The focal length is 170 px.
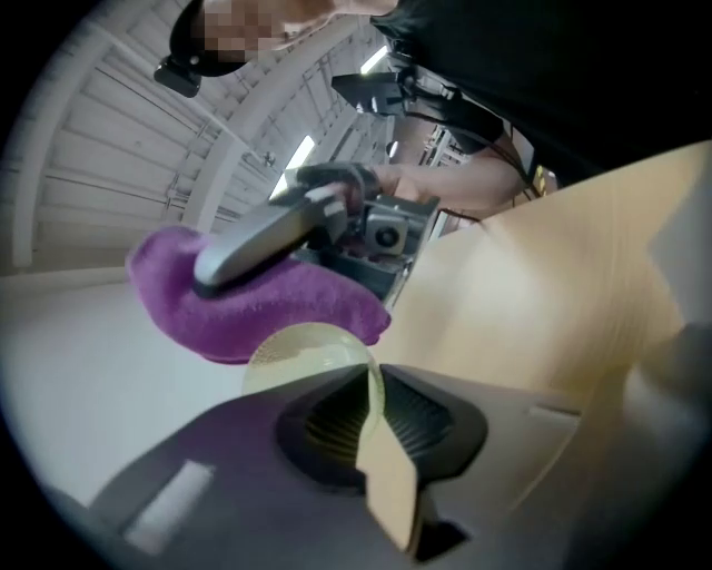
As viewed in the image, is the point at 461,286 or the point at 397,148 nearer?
the point at 461,286

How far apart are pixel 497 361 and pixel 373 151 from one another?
16.698 ft

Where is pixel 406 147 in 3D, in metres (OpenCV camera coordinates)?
(1.038, -3.376, 3.476)

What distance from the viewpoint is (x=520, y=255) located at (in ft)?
0.54

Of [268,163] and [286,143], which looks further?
[286,143]

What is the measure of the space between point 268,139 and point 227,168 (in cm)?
93.5

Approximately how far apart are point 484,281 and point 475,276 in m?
0.03

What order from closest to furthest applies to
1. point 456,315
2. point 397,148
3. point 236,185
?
point 456,315, point 236,185, point 397,148

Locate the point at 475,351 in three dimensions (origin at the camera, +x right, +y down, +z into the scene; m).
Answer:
(0.131, 0.082, 0.171)

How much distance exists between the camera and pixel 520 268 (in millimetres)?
158

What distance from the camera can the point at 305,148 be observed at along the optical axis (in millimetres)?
1786

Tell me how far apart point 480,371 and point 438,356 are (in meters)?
0.09

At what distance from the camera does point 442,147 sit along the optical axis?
221.5 centimetres

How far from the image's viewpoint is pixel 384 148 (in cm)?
405.3

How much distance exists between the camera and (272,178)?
208.2cm

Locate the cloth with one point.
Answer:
(239,302)

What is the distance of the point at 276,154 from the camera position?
1.88 m

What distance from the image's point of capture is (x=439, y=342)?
25.2 cm
